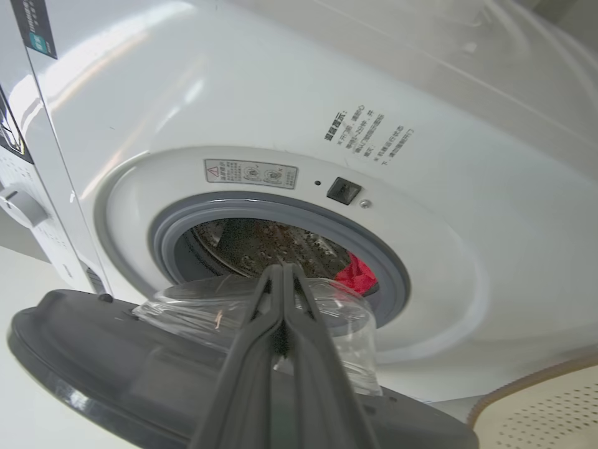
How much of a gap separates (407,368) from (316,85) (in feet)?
1.502

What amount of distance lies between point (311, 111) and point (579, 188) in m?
0.161

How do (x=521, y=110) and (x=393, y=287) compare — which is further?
(x=393, y=287)

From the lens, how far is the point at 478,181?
0.636 feet

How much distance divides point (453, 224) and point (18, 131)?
36.5 cm

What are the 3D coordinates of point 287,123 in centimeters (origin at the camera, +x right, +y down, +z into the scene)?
(-0.7, -6.2, 18.7)

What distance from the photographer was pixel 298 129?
189mm

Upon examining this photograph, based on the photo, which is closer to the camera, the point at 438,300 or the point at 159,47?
the point at 159,47

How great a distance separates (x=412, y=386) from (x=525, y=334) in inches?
10.69

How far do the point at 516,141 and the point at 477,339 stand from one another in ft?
0.889

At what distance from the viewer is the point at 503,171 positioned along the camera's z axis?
186mm

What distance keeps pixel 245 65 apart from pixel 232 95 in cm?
2.1

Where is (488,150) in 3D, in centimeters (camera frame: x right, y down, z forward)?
(10.5, -4.1, 17.8)

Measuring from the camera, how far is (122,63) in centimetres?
17.5

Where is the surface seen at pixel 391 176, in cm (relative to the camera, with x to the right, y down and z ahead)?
(5.9, -3.1, 20.4)

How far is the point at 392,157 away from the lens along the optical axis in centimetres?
19.2

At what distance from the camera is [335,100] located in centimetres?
17.1

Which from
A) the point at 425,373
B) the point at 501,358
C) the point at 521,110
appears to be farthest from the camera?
the point at 425,373

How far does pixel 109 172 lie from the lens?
256 millimetres

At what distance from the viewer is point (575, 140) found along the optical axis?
0.194 meters

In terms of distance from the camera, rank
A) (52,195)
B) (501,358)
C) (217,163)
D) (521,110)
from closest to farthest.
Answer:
(521,110)
(217,163)
(52,195)
(501,358)

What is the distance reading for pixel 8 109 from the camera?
22.3 centimetres

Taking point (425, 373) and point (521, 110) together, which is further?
point (425, 373)
